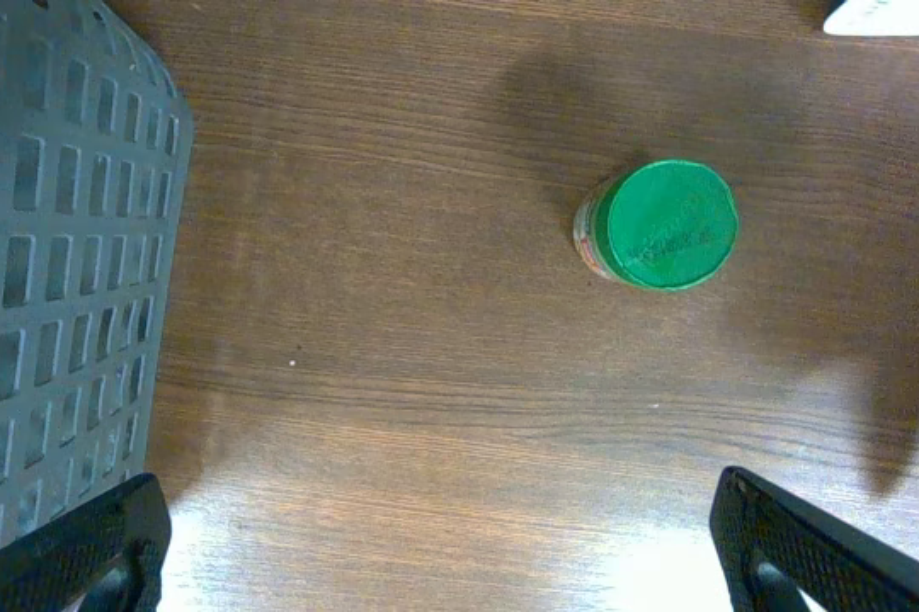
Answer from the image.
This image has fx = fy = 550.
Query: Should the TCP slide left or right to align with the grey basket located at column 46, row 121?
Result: Looks like left.
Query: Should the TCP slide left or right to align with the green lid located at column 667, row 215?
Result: Looks like right.
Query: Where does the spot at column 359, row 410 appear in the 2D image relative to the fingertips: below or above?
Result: The spot at column 359, row 410 appears above the fingertips in the 2D image.
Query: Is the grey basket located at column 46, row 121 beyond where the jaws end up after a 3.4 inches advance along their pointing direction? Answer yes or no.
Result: Yes
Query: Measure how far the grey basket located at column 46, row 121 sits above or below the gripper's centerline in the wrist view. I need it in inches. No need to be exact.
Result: Estimate: 2 inches up.
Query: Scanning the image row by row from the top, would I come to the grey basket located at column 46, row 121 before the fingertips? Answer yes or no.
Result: Yes.
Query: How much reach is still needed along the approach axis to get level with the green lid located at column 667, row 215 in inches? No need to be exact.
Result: Still 8 inches.
